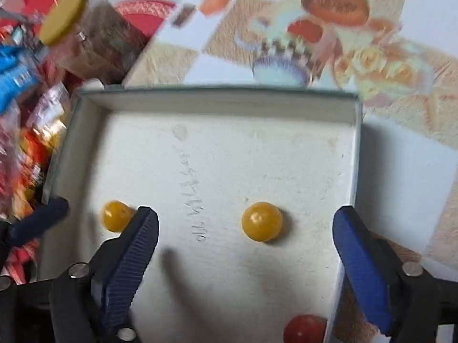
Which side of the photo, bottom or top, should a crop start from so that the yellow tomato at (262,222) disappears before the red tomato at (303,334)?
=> Top.
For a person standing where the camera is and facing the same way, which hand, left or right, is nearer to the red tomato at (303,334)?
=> Right.
